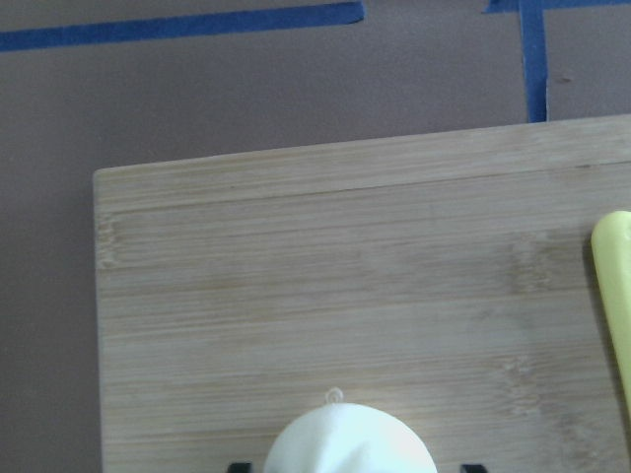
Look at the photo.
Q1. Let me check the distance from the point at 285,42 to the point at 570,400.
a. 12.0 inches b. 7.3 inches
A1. b

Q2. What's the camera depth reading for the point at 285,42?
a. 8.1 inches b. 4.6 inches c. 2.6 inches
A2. a

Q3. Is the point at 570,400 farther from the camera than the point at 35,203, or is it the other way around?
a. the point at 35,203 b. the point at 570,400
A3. a

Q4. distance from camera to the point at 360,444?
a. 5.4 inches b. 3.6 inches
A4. a

